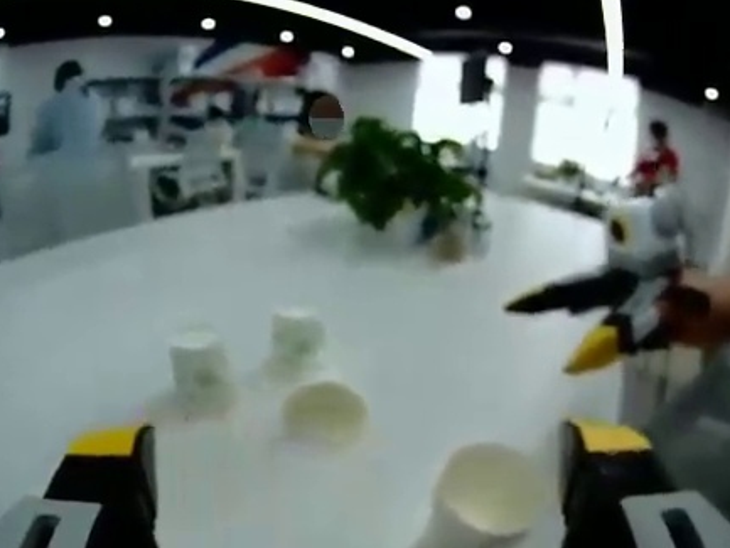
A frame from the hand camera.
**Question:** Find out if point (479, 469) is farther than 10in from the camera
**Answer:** No.

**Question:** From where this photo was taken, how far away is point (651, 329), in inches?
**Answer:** 8.2in.

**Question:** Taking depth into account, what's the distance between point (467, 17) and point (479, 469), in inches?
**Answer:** 216.7in.

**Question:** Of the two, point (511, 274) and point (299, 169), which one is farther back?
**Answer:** Point (299, 169).

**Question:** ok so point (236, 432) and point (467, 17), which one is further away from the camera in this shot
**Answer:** Point (467, 17).

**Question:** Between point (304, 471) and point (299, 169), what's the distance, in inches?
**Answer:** 58.8in.

